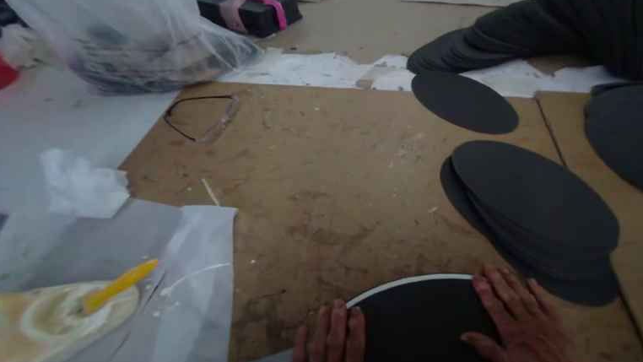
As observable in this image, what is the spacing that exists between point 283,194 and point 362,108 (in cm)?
25.6

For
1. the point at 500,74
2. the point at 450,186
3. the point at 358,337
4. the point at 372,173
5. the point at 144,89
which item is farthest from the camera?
the point at 144,89

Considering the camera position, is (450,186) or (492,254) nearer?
(492,254)

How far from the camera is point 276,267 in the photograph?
37.5 centimetres

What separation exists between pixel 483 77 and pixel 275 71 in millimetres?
447

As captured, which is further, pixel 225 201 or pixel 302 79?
pixel 302 79

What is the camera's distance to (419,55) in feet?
1.71

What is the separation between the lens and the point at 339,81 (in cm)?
54.0

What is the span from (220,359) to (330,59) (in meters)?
0.68

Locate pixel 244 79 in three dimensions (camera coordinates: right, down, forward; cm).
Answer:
(-15.7, -28.7, 58.7)

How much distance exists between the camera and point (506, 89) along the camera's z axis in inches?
17.56

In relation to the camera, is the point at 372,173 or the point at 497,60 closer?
the point at 372,173

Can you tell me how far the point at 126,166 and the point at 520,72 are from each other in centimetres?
77.8

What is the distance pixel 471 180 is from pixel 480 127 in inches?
6.22

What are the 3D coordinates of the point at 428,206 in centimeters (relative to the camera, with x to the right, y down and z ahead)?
(15.8, 5.2, 36.8)

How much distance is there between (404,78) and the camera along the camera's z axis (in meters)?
0.51

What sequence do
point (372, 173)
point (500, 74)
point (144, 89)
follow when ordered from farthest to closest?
point (144, 89) → point (500, 74) → point (372, 173)

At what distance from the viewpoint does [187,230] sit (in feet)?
1.39

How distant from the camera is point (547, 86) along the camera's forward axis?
17.03 inches

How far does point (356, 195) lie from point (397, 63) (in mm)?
410

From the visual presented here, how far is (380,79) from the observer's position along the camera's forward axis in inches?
20.41

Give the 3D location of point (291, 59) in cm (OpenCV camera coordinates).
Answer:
(-6.3, -36.4, 60.2)

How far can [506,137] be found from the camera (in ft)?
1.28
